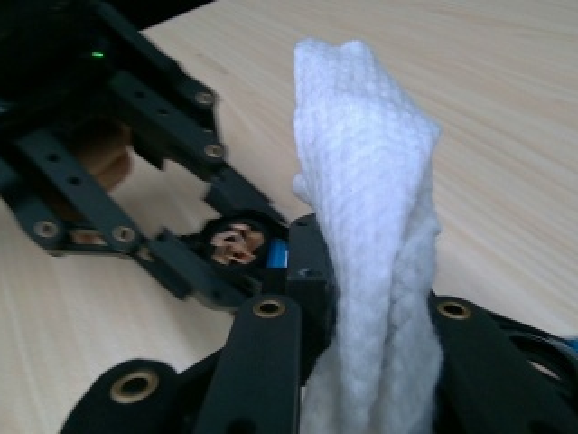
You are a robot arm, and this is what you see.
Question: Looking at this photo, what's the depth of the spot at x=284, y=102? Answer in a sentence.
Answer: In camera coordinates, the spot at x=284, y=102 has a depth of 29.4 cm.

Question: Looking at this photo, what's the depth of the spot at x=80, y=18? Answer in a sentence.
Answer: In camera coordinates, the spot at x=80, y=18 has a depth of 13.1 cm.

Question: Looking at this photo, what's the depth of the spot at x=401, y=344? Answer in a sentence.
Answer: In camera coordinates, the spot at x=401, y=344 has a depth of 7.0 cm.

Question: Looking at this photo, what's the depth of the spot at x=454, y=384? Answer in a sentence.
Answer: In camera coordinates, the spot at x=454, y=384 has a depth of 5.9 cm.

